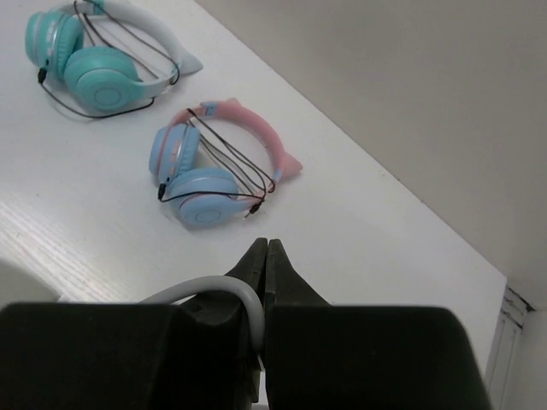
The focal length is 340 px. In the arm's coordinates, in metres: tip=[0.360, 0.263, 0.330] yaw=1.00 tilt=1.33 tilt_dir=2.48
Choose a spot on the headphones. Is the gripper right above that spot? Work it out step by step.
Headphones: at (203, 194)
Spot straight below the gripper: (188, 318)
Offset right in the image ≈ -0.007 m, after correcting for the viewing angle (in raw pixels, the point is right of the landing spot)
Offset up in the image ≈ 0.136 m
Image right, in the arm's axes = (cos(yaw), sin(yaw)) = (cos(1.00), sin(1.00)) = (0.540, 0.841)
Image up, in the arm's axes = (-sin(yaw), cos(yaw)) = (-0.841, 0.540)
Move = offset right * image right + offset up * image up = -0.007 * (0.540, 0.841) + 0.136 * (-0.841, 0.540) = (-0.118, 0.068) m
New position = tip + move = (0.360, 0.263) + (-0.118, 0.068) = (0.242, 0.331) m
Distance to move = sqrt((-0.118)^2 + 0.068^2) = 0.136 m
Lined up (within 0.02 m)? 0.136 >= 0.02, so no
